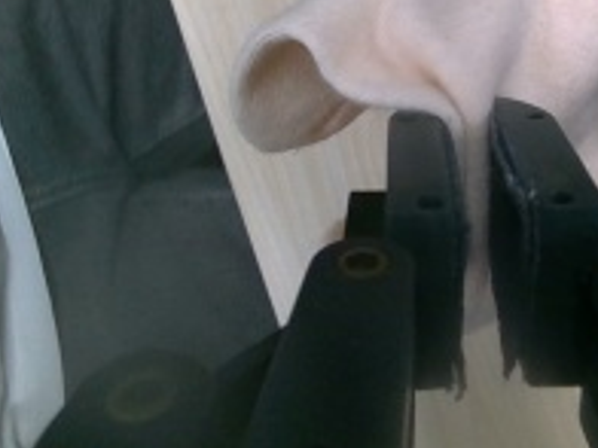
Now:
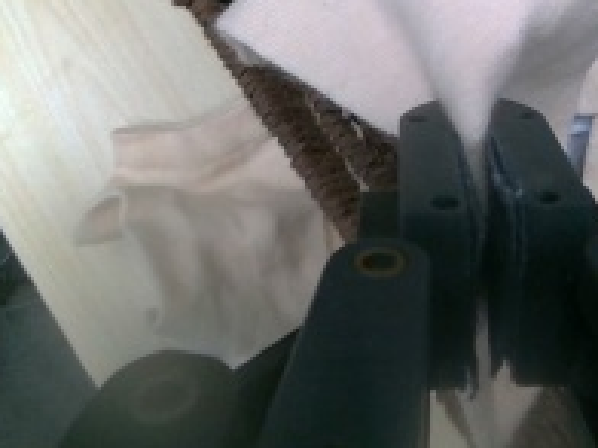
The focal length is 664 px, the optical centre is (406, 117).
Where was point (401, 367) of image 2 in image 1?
on the gripper
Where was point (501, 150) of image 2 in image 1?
on the gripper
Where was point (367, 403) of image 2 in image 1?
on the gripper
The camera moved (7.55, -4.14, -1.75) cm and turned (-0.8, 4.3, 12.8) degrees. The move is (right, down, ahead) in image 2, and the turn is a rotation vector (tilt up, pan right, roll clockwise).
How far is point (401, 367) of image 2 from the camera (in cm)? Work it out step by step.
Match in image 1: it moves with the camera, so can't triangulate
Depth by eye ≈ 5.7 cm
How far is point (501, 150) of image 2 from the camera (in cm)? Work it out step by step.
Match in image 1: it moves with the camera, so can't triangulate
Depth by eye ≈ 9.4 cm
